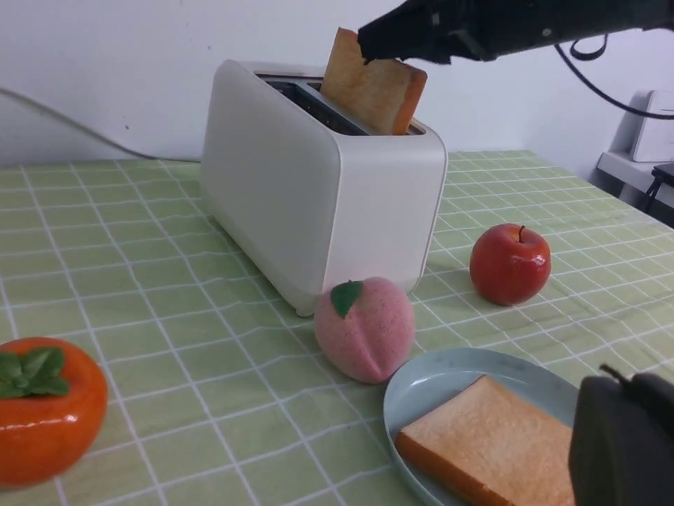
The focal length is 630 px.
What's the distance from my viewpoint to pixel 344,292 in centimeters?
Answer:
approx. 47.0cm
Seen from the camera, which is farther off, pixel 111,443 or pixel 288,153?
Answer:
pixel 288,153
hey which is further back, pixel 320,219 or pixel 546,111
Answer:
pixel 546,111
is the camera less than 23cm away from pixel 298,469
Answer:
no
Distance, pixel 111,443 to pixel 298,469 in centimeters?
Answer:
approx. 11.5cm
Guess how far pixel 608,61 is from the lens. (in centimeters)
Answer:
approx. 114.8cm
